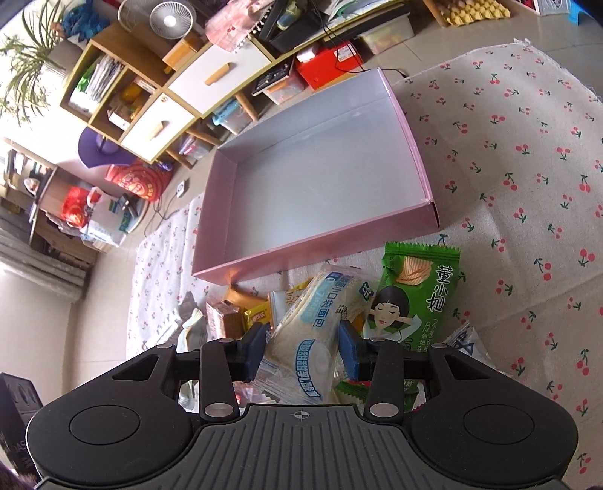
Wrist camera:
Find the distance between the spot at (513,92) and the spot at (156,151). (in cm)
I get 132.4 cm.

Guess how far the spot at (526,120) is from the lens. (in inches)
About 7.1 in.

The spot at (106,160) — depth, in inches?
42.9 in or so.

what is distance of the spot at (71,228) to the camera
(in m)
Looks like 1.446 m.

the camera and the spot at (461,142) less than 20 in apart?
Yes.

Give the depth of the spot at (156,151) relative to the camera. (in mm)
The spot at (156,151) sits about 1109 mm away.

